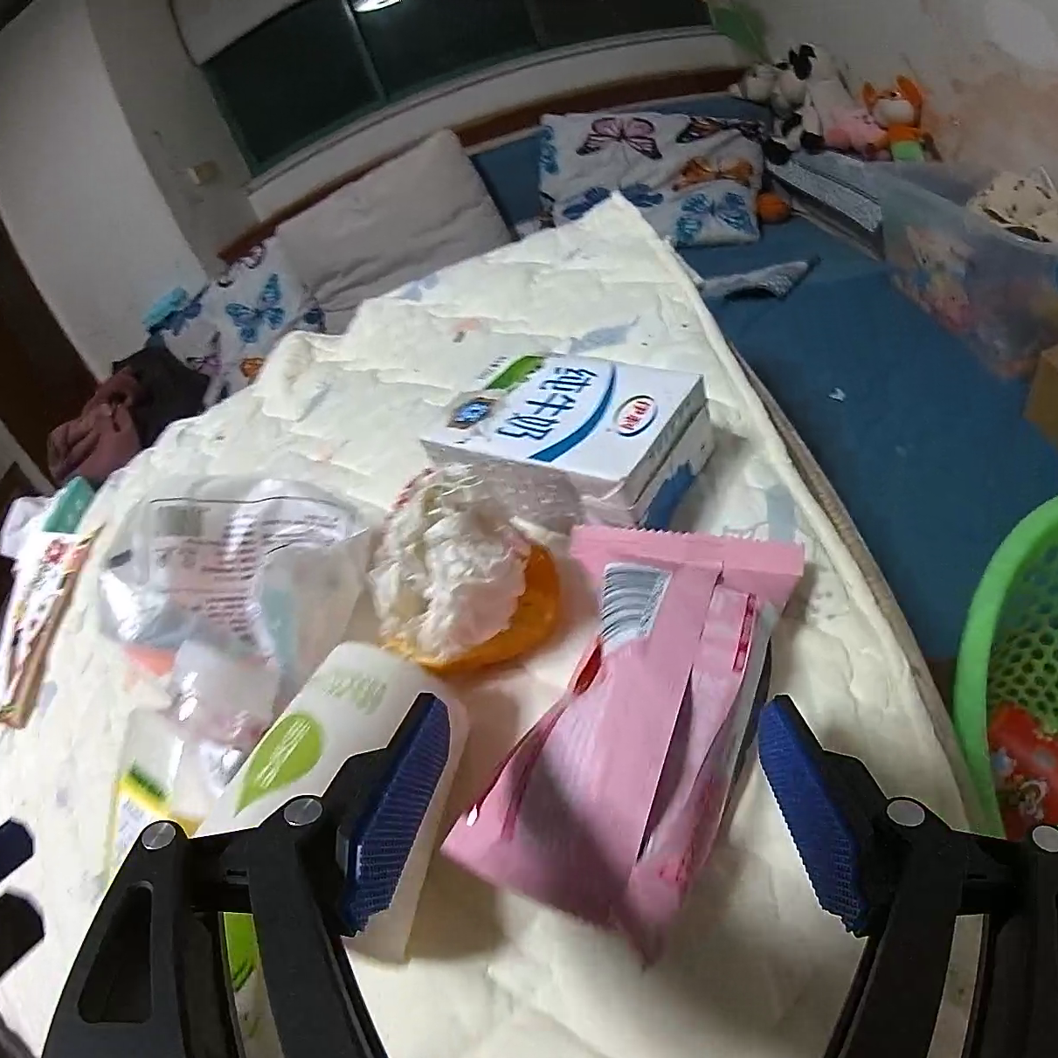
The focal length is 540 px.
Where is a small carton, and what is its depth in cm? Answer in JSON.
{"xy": [571, 439], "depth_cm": 18.7}
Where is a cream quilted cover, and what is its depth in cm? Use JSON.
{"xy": [522, 1019], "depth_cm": 11.4}
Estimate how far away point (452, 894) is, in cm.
14.2
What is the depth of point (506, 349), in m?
0.333
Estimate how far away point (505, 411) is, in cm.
21.0
